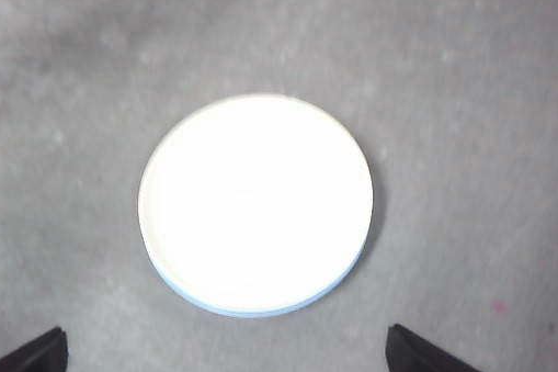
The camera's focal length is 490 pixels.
Relative to the camera, the blue plate at (x=229, y=307) sits at a depth of 0.407 m.
The white plate at (x=257, y=202) is approximately 0.213 m in width.
The distance from the blue plate at (x=229, y=307) to the white plate at (x=257, y=202) is 0.108 m.
